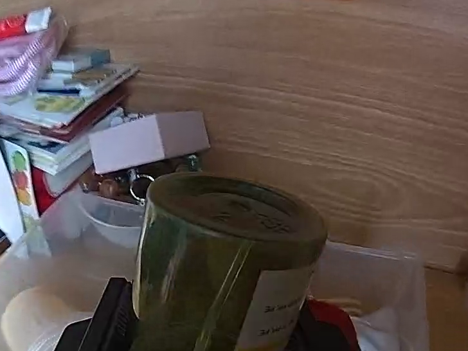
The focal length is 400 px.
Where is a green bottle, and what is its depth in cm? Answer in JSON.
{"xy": [229, 251], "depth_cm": 7.9}
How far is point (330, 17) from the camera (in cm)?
25.3
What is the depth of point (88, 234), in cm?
31.9
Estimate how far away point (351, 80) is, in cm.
27.2
